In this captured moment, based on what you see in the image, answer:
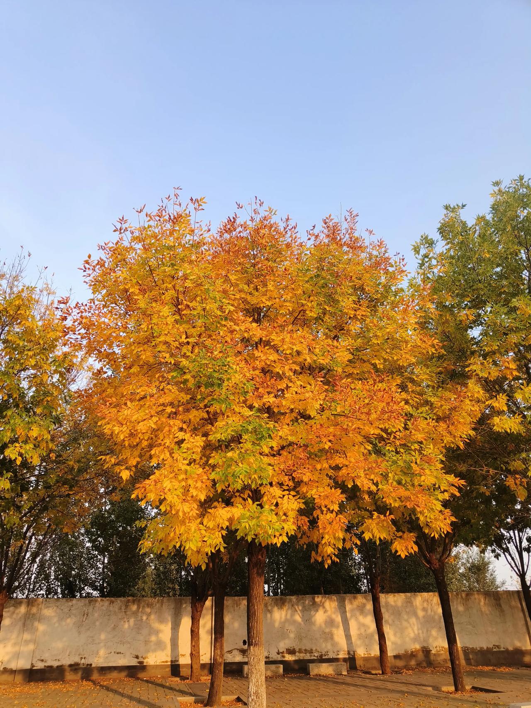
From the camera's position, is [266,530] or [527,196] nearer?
[266,530]

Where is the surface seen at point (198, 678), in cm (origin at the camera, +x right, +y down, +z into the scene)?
(-236, 1138, 1664)

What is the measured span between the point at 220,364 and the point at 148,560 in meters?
21.3

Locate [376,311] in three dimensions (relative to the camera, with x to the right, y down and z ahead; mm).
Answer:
(2827, -1083, 12094)

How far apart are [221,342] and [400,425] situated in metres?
4.02

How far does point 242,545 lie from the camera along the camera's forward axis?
13.1 metres

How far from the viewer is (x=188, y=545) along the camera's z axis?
26.1ft

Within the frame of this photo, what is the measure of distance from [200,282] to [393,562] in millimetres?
23516

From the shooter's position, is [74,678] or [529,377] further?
[74,678]

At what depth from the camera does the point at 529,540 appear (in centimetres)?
2319

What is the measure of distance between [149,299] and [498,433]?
36.5 feet

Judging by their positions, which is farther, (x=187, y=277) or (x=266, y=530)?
(x=187, y=277)

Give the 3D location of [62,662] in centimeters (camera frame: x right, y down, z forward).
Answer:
(-722, 1098, 1692)

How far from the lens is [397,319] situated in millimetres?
11094

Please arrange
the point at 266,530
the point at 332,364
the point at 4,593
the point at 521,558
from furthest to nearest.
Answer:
1. the point at 521,558
2. the point at 4,593
3. the point at 332,364
4. the point at 266,530

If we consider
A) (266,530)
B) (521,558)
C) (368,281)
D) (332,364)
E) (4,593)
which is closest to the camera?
(266,530)

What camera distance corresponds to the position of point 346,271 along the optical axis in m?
11.8

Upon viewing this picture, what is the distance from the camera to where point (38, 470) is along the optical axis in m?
14.4

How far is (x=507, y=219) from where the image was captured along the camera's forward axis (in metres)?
13.7

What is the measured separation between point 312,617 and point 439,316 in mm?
13912

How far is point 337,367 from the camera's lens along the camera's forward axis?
33.1 feet

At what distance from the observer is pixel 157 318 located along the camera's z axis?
9.30m

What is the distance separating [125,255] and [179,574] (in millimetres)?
20334
